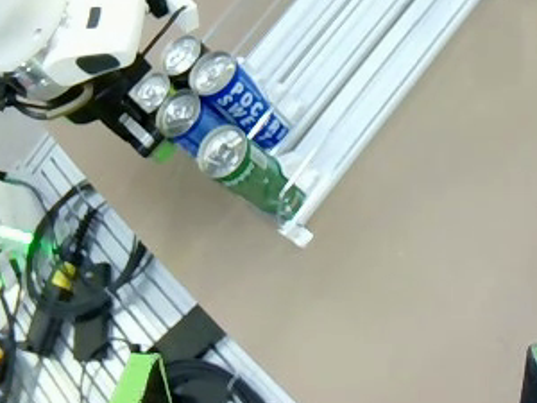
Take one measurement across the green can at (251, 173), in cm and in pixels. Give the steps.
Physical size ≈ 4.7 cm
Edges: (236, 192), (268, 153)
Size in the image = √((268 - 236)² + (192 - 153)²) = 50 px
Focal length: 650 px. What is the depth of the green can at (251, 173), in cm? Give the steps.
Distance = focal length · physical size / size in the image = 650 · 4.7 / 50 = 61.1 cm
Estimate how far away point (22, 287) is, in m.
0.96
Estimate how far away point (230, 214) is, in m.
0.73
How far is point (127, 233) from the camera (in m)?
0.96
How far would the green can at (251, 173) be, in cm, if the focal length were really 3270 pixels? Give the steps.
Distance = focal length · physical size / size in the image = 3270 · 4.7 / 50 = 307.4 cm
